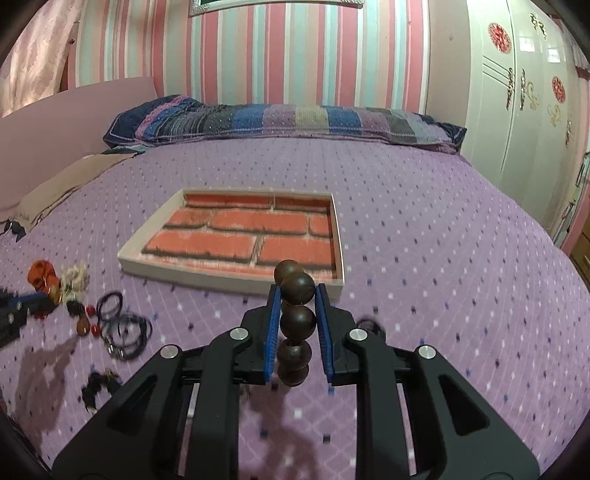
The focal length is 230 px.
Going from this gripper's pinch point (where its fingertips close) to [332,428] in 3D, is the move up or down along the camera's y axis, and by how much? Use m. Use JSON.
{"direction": "down", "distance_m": 0.132}

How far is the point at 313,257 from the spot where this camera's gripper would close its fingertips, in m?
0.214

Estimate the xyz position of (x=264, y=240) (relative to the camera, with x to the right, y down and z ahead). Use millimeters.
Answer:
(-49, 9, 372)

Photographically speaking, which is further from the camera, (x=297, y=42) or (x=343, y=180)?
(x=297, y=42)

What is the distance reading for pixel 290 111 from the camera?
1.053 m

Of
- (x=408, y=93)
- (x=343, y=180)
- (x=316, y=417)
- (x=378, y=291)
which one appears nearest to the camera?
(x=316, y=417)

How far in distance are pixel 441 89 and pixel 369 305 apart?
5.441 feet

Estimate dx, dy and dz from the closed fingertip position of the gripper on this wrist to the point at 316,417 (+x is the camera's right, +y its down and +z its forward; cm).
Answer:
(1.8, 12.4, 2.4)

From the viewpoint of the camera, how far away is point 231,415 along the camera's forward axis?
0.045 metres

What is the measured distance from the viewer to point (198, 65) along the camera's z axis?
4.434ft

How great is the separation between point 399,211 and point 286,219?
249mm

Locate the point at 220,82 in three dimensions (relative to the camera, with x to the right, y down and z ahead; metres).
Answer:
(-0.589, -1.205, 1.444)

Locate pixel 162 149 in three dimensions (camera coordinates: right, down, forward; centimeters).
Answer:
(-67.5, -43.6, 96.8)

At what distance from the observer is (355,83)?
1.384 meters

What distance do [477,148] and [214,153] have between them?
1443mm

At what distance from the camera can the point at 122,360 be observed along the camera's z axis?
17.5 cm

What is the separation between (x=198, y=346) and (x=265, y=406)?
0.316 ft

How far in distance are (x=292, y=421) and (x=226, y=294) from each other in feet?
0.569

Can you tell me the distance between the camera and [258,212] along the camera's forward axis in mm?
445

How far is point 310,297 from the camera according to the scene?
0.122 m

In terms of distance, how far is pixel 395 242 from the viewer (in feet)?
1.220

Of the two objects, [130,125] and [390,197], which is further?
[130,125]

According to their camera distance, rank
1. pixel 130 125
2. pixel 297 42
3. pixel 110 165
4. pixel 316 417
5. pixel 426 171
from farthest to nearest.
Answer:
1. pixel 297 42
2. pixel 130 125
3. pixel 110 165
4. pixel 426 171
5. pixel 316 417

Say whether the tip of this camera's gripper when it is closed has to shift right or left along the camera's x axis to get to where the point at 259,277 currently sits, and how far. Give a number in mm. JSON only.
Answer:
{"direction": "left", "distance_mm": 42}

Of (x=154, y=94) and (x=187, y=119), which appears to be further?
(x=154, y=94)

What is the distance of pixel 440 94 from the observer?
112.9cm

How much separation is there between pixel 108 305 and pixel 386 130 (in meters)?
1.264
